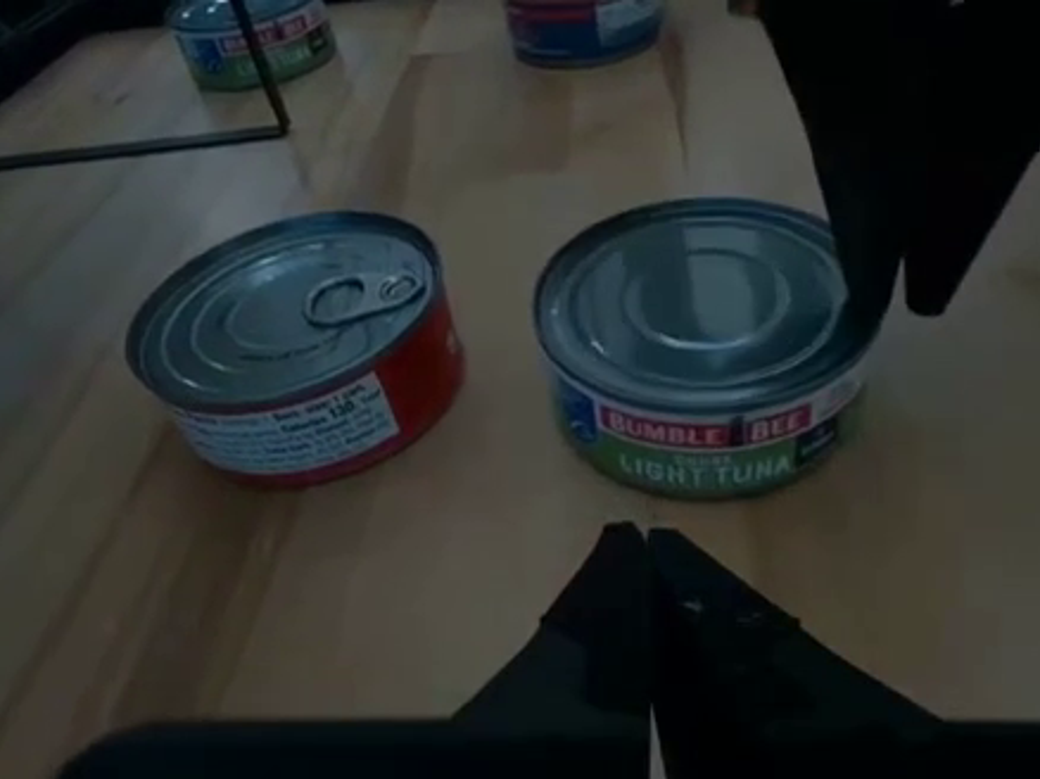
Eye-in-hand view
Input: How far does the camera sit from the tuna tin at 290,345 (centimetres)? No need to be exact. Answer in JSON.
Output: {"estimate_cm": 20}
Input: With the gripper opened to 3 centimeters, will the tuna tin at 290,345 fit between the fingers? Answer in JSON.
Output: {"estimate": false}
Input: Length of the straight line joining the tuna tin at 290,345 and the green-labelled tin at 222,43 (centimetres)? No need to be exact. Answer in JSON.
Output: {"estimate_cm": 29}
